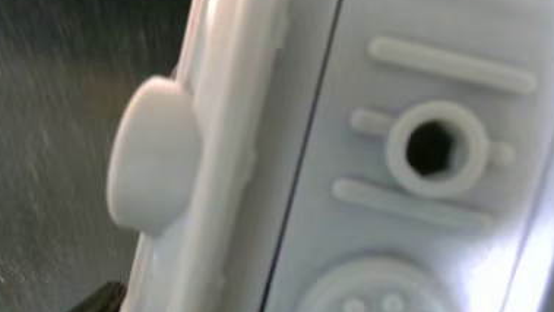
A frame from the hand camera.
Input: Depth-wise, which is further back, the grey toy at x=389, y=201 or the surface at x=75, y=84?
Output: The surface at x=75, y=84
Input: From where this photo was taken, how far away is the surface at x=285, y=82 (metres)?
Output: ~0.056 m
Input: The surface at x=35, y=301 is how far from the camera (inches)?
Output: ~7.8 in
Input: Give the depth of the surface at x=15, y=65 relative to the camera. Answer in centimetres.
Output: ~21.5 cm
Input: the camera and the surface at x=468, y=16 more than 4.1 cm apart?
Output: Yes
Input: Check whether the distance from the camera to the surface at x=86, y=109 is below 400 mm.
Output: Yes
